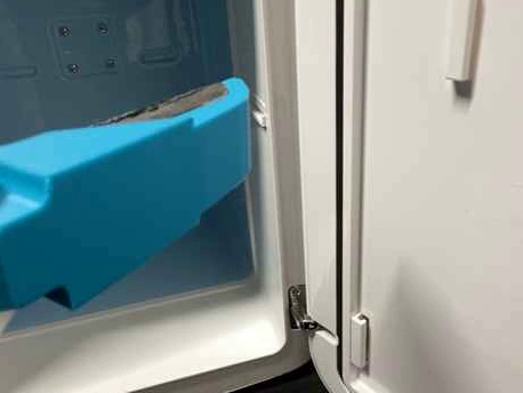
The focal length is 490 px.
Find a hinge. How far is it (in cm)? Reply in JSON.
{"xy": [302, 321], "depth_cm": 31.1}
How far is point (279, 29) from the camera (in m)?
0.25
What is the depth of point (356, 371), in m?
0.29
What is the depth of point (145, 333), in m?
0.35
